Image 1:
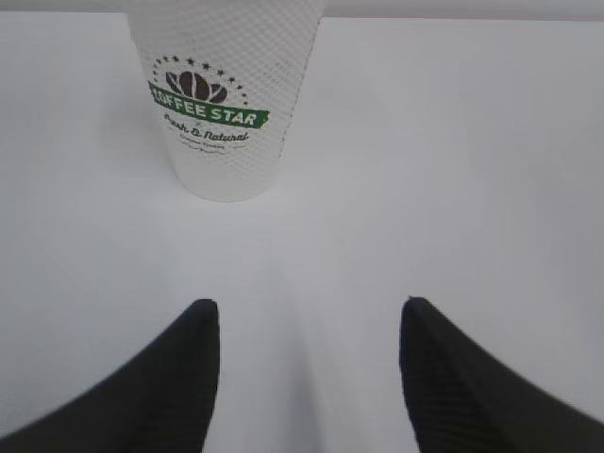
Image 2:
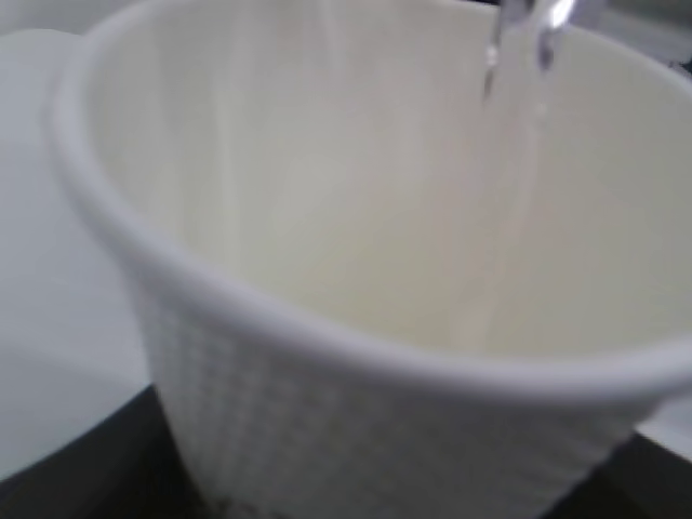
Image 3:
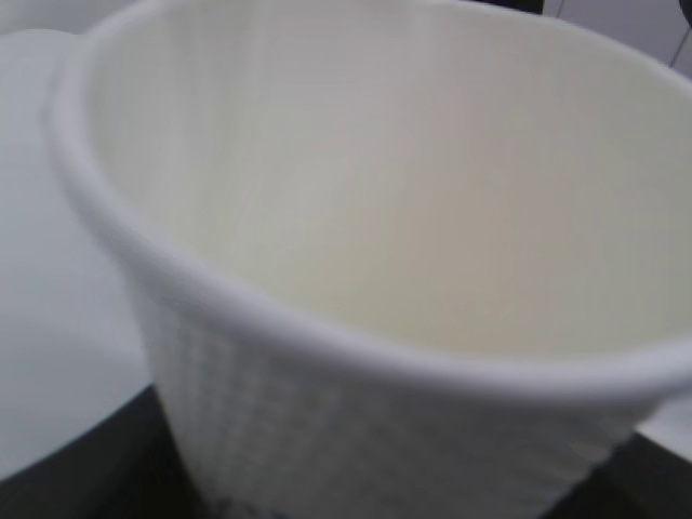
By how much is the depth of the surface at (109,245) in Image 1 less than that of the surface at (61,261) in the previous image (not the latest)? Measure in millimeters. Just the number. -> 54
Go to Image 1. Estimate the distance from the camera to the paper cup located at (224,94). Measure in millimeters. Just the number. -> 191
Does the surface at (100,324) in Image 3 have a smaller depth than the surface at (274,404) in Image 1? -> nope
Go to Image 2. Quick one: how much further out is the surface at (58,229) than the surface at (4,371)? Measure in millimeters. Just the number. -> 78
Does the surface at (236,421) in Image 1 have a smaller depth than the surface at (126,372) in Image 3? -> yep
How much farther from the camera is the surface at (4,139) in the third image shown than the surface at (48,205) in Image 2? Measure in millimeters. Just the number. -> 57
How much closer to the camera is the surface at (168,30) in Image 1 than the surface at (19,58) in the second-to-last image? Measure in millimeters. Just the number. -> 296
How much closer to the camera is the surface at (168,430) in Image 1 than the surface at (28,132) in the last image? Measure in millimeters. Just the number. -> 304
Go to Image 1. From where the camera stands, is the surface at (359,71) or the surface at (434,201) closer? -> surface at (434,201)
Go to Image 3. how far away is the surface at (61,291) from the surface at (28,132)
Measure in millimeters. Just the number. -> 181
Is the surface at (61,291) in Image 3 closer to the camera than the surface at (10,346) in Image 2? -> nope
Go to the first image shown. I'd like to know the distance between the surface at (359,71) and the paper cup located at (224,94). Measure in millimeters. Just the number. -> 199
